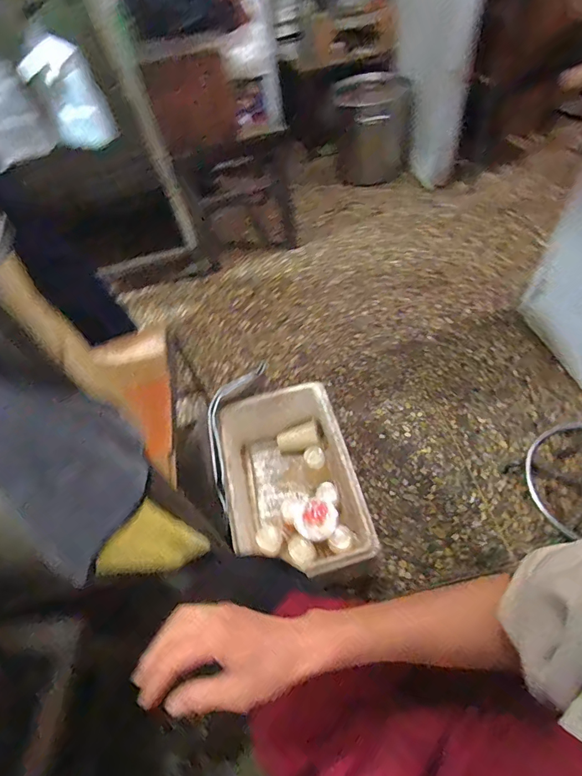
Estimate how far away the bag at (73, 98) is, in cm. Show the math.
Edges: (32, 35), (103, 148)
Actual size ≈ 38.0 cm
Size in the image = √((103 − 32)² + (148 − 35)²) = 133 px
Focal length ≈ 410 px
Distance from the camera = focal length × actual size / size in the image = 410 × 38.0 / 133 = 117.1 cm
